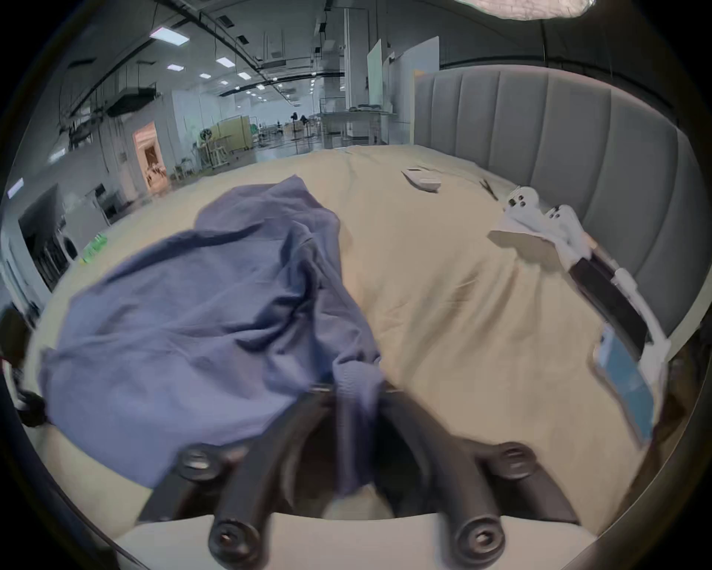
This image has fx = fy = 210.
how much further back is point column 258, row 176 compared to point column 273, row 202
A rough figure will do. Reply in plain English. Around 237 mm deeper.
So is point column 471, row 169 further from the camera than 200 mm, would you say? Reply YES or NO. YES.
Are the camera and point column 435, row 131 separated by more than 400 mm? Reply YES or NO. YES.
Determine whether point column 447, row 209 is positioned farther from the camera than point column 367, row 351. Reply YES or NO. YES.
